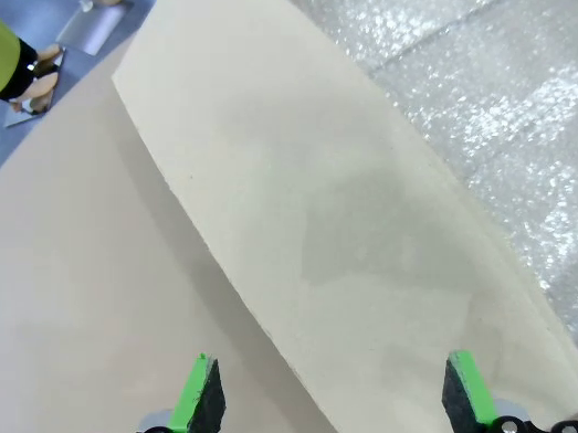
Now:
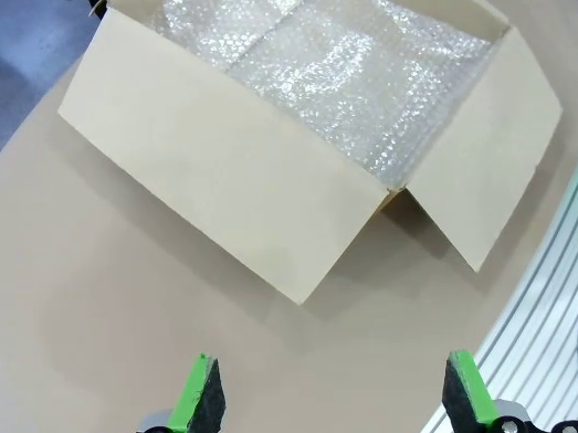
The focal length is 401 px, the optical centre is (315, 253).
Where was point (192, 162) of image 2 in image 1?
[278, 228]
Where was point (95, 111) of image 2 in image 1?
[154, 88]
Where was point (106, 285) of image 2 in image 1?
[128, 342]
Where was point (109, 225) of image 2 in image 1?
[150, 261]
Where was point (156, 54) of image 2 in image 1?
[257, 16]
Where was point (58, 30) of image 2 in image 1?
out of view
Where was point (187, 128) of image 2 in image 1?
[281, 163]
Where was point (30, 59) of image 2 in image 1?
out of view
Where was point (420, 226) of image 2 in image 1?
out of view
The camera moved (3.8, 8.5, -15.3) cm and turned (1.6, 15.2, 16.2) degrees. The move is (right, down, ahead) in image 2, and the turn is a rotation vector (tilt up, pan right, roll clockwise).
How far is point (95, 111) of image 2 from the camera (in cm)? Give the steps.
In image 1: (154, 88)
Lens distortion: too large to triangulate
Depth by eye ≈ 34.6 cm
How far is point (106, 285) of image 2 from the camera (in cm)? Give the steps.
In image 1: (128, 342)
Lens distortion: too large to triangulate
Depth by eye ≈ 37.9 cm
